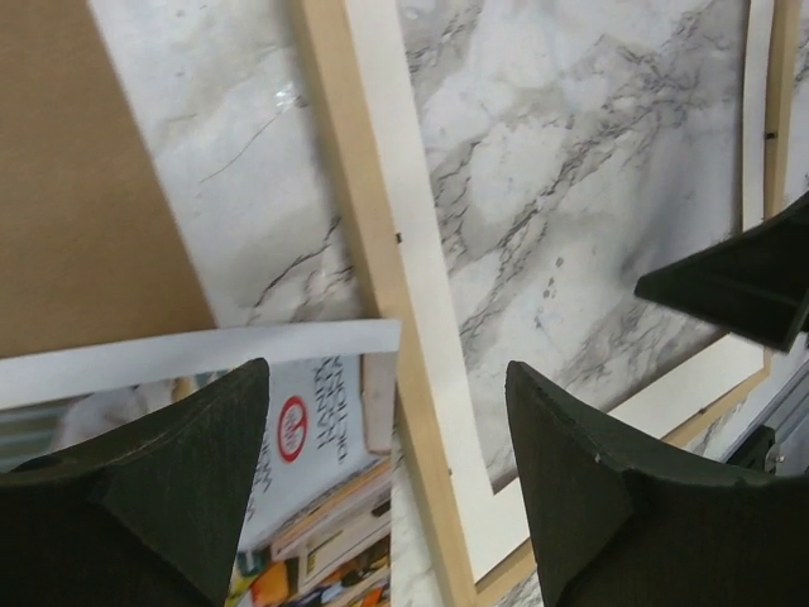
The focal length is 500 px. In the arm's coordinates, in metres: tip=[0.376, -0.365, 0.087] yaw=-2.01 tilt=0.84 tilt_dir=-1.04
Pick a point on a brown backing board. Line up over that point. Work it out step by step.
Brown backing board: at (96, 271)
Where the gripper would land: (318, 334)
Error right in the picture ≈ -0.071 m
Error up in the picture ≈ 0.029 m
Picture right, in the arm's axes = (cos(yaw), sin(yaw)) = (cos(-2.01), sin(-2.01)) = (-0.425, -0.905)
Picture up, in the arm's axes = (-sin(yaw), cos(yaw)) = (0.905, -0.425)
Move = error right · picture right + error up · picture up = -0.071 · (-0.425, -0.905) + 0.029 · (0.905, -0.425) = (0.056, 0.052) m
Target = tip + move = (0.376, -0.365) + (0.056, 0.052) = (0.432, -0.313) m
Distance to move = √(0.056² + 0.052²) = 0.076 m
Already lined up (within 0.02 m)? 0.076 ≥ 0.02, so no
